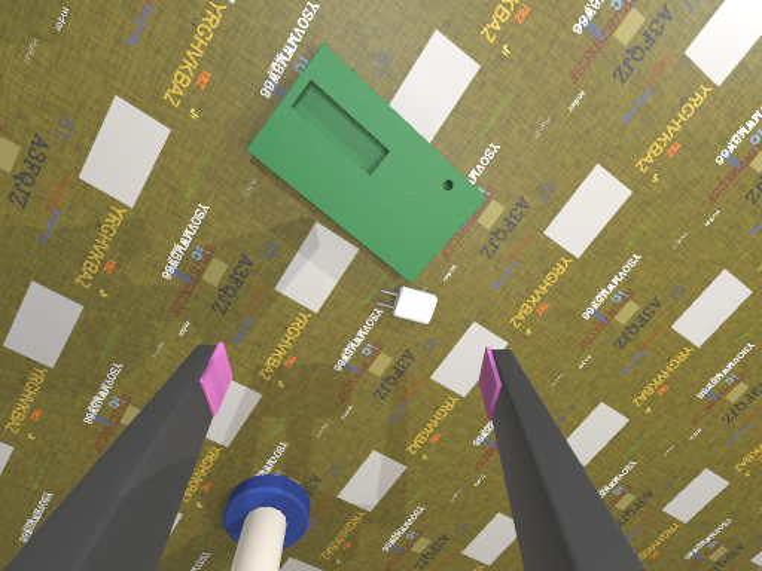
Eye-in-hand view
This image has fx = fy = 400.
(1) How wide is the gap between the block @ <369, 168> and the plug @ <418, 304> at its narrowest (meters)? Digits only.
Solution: 0.010
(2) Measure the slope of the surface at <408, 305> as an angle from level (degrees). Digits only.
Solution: 1
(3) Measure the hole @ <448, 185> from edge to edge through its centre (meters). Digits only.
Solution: 0.009
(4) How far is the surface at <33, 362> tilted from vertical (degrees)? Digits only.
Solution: 90
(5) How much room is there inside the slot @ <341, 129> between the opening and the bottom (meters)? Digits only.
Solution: 0.011
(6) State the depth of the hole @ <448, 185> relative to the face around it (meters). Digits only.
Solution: 0.013
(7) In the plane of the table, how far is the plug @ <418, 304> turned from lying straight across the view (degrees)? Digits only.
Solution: 17
